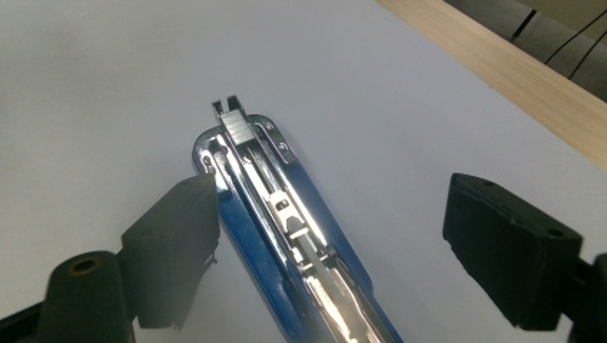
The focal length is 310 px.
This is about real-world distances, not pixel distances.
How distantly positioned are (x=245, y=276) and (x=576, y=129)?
287 mm

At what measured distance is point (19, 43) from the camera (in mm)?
258

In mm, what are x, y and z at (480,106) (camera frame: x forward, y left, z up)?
(235, -135, 50)

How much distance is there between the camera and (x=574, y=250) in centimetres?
6.4

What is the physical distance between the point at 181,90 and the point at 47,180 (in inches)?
4.07

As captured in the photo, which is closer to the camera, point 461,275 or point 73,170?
point 461,275

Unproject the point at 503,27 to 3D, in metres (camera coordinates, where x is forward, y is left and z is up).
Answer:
(1.127, -0.735, 0.529)

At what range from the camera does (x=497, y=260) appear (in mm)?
75

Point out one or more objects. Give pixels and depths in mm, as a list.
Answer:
- stapler [287, 215]: 148 mm

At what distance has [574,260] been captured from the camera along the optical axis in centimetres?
6.5

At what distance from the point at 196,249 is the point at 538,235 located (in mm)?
78

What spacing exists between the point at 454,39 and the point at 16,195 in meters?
0.384

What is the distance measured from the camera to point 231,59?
25.6 centimetres

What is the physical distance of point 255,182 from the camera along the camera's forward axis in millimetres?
160

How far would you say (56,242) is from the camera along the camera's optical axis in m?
0.168

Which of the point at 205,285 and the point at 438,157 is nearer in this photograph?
the point at 205,285

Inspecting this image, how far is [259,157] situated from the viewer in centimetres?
16.5

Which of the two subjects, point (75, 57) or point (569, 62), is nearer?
point (75, 57)
